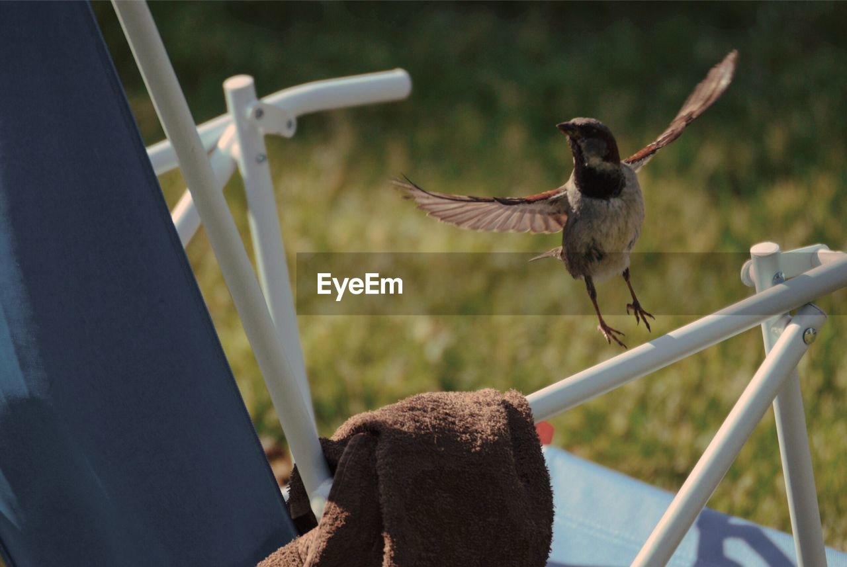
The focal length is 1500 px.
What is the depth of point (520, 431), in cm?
99.2
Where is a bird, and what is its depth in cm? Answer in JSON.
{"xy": [583, 200], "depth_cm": 84.9}
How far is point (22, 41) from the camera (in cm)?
98.5
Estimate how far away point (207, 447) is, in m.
1.05
